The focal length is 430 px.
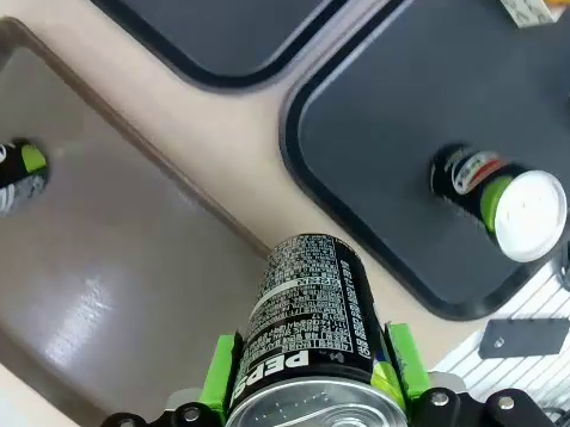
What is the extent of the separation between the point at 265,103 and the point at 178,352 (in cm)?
23.3

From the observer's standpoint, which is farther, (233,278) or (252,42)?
(233,278)

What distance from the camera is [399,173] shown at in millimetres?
330

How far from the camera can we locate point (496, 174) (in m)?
0.237

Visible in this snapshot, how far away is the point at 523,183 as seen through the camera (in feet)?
0.707

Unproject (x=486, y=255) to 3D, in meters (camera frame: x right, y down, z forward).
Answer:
(0.178, 0.037, 0.354)

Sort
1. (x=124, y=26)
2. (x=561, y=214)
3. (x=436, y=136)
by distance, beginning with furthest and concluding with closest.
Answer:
(x=436, y=136)
(x=124, y=26)
(x=561, y=214)

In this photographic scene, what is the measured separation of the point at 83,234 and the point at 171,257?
0.262ft

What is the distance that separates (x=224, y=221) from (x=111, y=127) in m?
0.116

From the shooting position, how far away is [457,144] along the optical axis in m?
0.323

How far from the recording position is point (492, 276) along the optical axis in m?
0.361

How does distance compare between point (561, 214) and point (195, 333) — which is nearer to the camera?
point (561, 214)

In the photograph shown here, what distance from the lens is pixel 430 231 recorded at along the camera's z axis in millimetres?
346

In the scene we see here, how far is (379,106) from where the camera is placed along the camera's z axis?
314 millimetres

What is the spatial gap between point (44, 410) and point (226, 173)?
35.1 centimetres

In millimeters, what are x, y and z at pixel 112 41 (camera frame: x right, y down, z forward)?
(-132, -132, 296)

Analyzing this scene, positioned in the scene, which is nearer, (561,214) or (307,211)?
(561,214)

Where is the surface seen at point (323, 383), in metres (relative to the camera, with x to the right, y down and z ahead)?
(0.009, 0.041, 0.098)

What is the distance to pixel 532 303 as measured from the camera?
0.549 metres

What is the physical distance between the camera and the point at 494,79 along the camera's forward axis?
30.8 cm

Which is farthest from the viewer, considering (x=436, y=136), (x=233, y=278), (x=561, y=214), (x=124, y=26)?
(x=233, y=278)

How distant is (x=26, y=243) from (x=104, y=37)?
0.192 m

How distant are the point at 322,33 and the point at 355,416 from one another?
27.0cm
